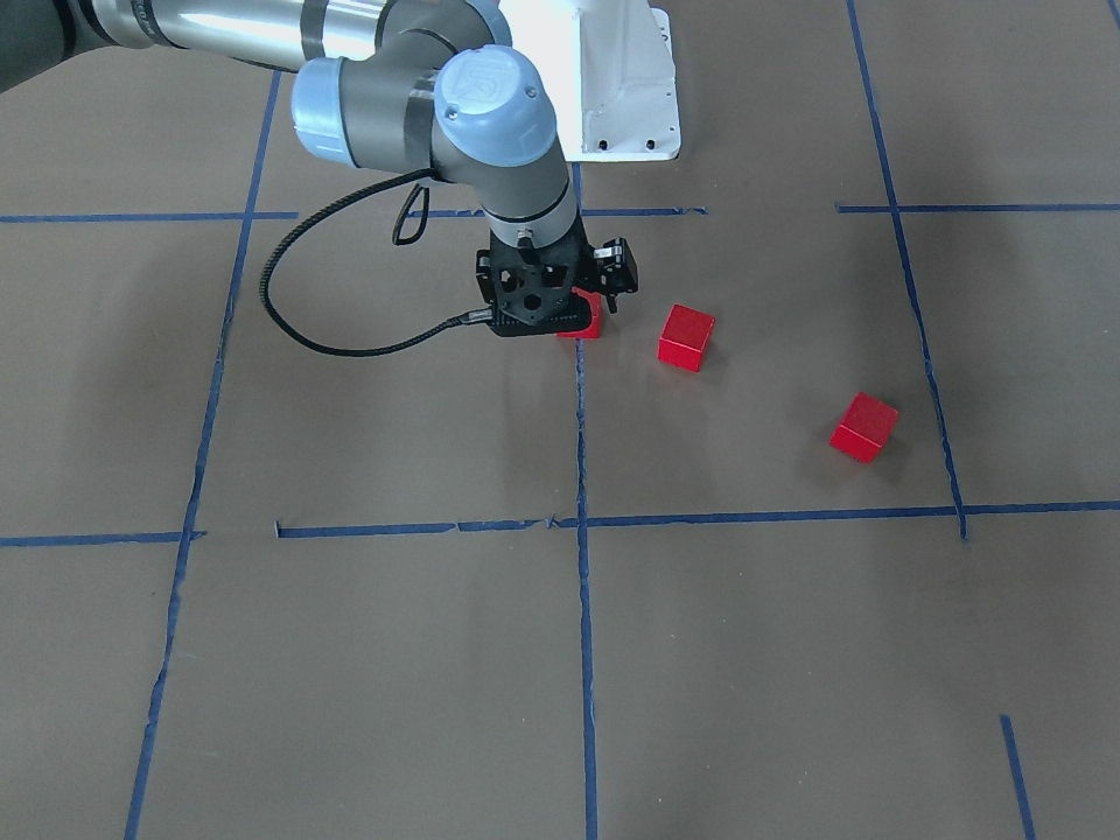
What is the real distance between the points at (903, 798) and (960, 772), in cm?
5.9
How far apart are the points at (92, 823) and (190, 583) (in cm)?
21.4
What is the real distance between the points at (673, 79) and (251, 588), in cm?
80.4
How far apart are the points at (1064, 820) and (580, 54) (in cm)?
93.8
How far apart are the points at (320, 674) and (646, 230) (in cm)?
61.3
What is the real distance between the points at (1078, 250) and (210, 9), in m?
0.982
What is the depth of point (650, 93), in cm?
106.5
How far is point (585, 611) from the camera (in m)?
0.798
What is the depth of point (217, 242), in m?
0.959
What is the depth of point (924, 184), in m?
1.034
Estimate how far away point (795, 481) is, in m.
0.864
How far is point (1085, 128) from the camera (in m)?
1.087
